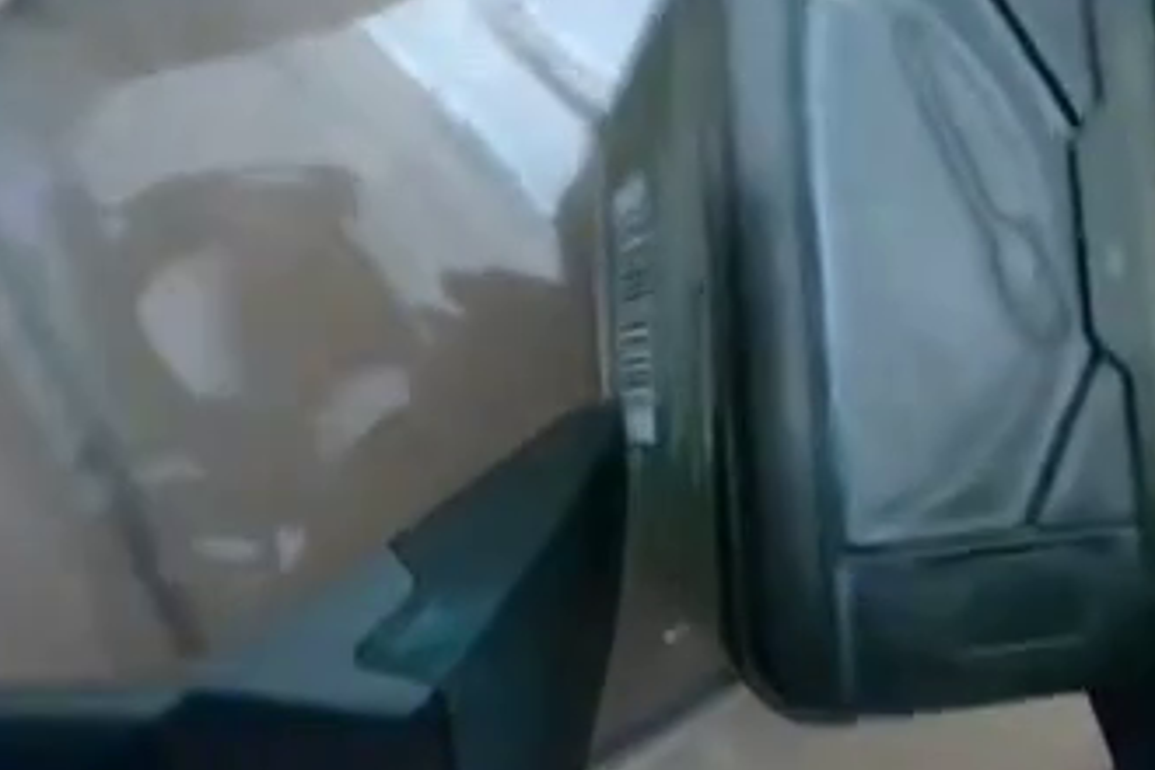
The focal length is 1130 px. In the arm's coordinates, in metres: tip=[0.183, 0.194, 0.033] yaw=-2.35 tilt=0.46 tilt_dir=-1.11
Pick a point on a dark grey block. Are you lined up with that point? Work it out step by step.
Dark grey block: pixel (939, 288)
Where the gripper would land: (856, 433)
Error right in the picture ≈ -0.005 m (measured in the arm's xy plane; from this camera angle, the point appears right of the landing spot)
Error up in the picture ≈ 0.012 m
Picture right, in the arm's axes = (cos(yaw), sin(yaw)) = (cos(-2.35), sin(-2.35)) = (-0.703, -0.711)
Picture up, in the arm's axes = (-sin(yaw), cos(yaw)) = (0.711, -0.703)
Move = error right × picture right + error up × picture up = -0.005 × (-0.703, -0.711) + 0.012 × (0.711, -0.703) = (0.012, -0.005) m
Target = tip + move = (0.183, 0.194) + (0.012, -0.005) = (0.195, 0.189) m
Distance to move = √(0.012² + (-0.005)²) = 0.013 m
Lined up (within 0.02 m)? 0.013 < 0.02, so yes
